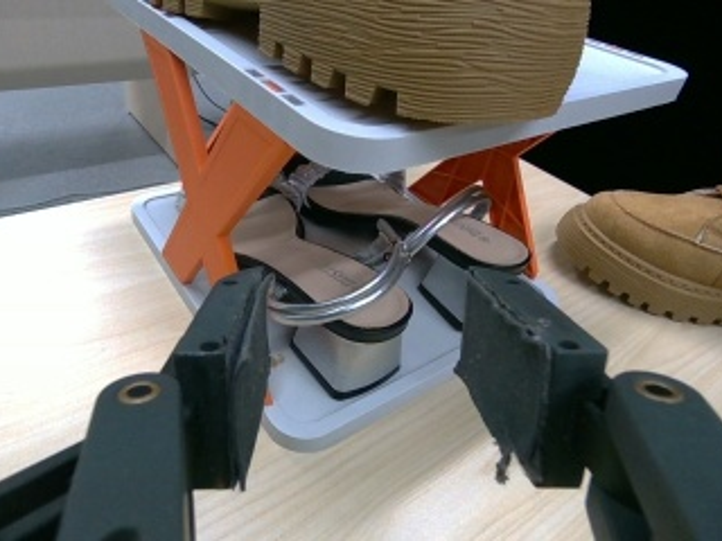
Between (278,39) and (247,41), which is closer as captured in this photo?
(278,39)

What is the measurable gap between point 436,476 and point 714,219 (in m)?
0.280

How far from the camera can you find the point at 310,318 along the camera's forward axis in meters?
0.217

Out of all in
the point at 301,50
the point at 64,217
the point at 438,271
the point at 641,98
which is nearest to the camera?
the point at 301,50

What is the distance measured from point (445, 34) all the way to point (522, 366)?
9.7cm

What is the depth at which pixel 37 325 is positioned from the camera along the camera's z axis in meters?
0.278

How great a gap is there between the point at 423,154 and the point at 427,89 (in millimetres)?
22

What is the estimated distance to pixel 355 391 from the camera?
0.268m

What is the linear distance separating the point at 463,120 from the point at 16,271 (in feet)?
1.016

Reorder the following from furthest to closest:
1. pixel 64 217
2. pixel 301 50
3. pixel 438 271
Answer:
pixel 64 217
pixel 438 271
pixel 301 50

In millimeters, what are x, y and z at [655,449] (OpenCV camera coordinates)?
(33, 20, 58)

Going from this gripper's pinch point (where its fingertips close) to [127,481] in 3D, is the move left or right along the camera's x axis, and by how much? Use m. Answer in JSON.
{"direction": "left", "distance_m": 0.027}

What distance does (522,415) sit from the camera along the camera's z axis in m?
0.081

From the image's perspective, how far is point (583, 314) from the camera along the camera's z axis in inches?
15.00

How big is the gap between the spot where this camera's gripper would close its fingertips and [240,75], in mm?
109

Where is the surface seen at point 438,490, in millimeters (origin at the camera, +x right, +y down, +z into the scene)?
(38, 110, 247)

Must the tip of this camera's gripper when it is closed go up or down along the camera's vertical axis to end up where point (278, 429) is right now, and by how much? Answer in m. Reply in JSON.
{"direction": "down", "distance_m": 0.073}

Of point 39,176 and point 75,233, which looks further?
point 39,176

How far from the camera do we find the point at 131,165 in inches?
64.72

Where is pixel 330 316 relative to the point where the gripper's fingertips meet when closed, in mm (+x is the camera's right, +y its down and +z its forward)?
(-15, 13, 101)

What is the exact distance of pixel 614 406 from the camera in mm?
67

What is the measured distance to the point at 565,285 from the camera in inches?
16.01

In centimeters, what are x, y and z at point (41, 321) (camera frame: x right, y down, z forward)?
(-19.3, 3.1, 28.1)

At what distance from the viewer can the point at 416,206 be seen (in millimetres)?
407

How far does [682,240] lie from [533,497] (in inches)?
8.97

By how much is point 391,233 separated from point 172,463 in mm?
208
